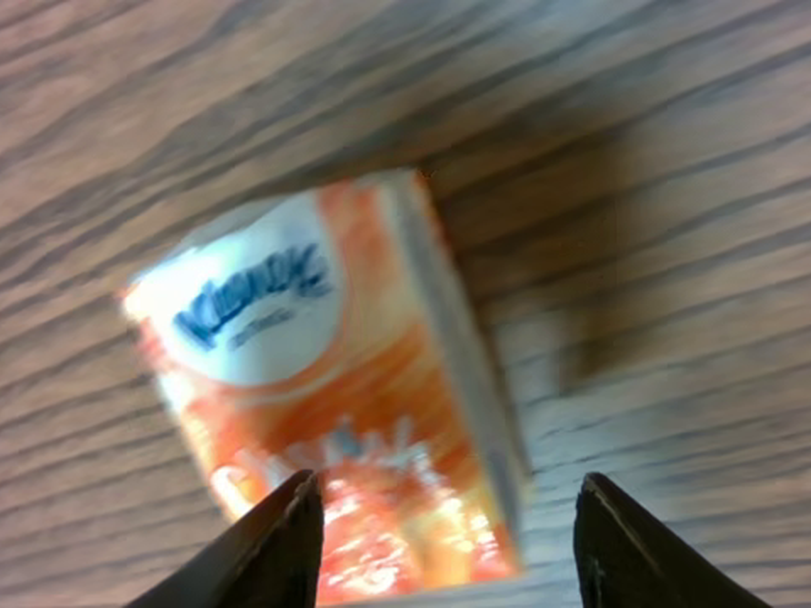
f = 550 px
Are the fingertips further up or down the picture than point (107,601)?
up
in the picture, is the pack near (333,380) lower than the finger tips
no
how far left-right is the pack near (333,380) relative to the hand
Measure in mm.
left: 18 millimetres
